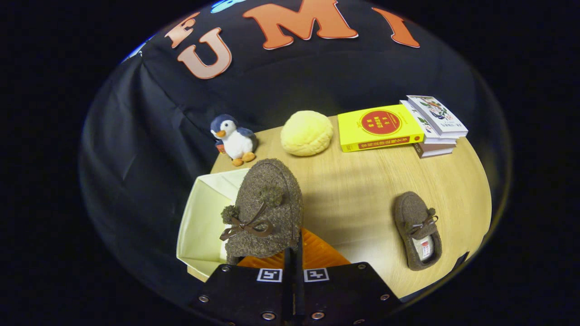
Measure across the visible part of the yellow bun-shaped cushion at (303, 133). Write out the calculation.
Real size ≈ 15.6 cm
Edges: (281, 133), (333, 133)
Size in the image = 333 − 281 = 52 px
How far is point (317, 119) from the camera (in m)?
0.416
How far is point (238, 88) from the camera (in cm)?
56.6
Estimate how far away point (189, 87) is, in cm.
54.9
